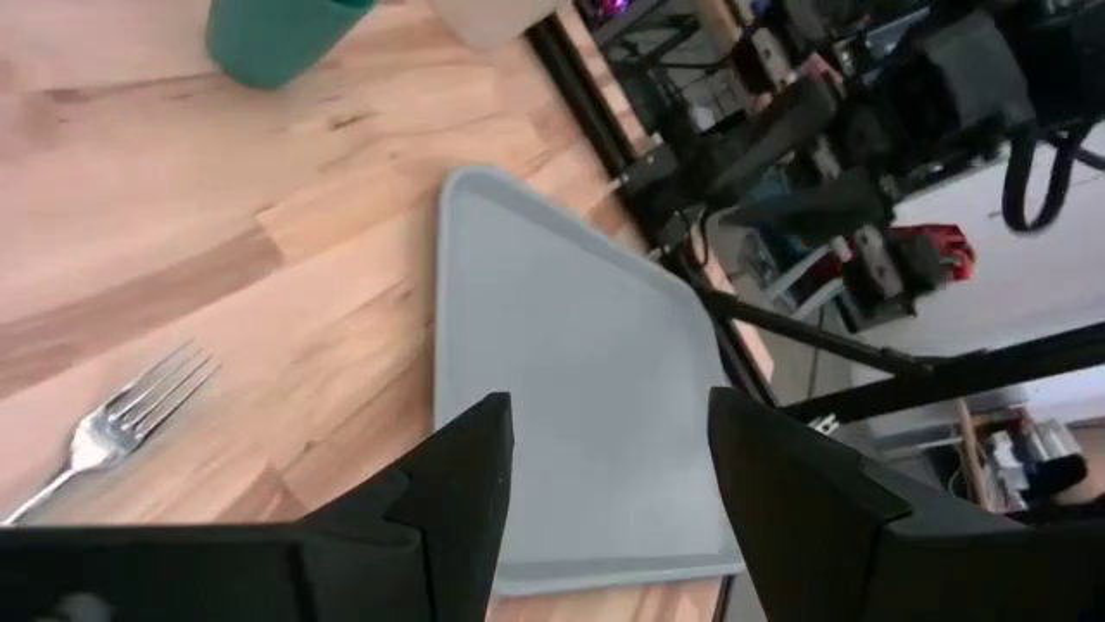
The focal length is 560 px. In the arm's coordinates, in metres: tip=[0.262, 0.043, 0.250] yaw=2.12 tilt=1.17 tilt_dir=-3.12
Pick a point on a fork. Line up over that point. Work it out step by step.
Fork: at (113, 431)
Going straight down, the gripper lands at: (152, 563)
Error right in the picture ≈ -0.036 m
Error up in the picture ≈ 0.052 m
Picture right, in the arm's axes = (cos(yaw), sin(yaw)) = (cos(2.12), sin(2.12)) = (-0.522, 0.853)
Picture up, in the arm's axes = (-sin(yaw), cos(yaw)) = (-0.853, -0.522)
Move = error right × picture right + error up × picture up = -0.036 × (-0.522, 0.853) + 0.052 × (-0.853, -0.522) = (-0.026, -0.058) m
Target = tip + move = (0.262, 0.043) + (-0.026, -0.058) = (0.236, -0.015) m
Length of the move = √((-0.026)² + (-0.058)²) = 0.064 m
Lined up before the move (within 0.02 m)? 0.064 ≥ 0.02, so no
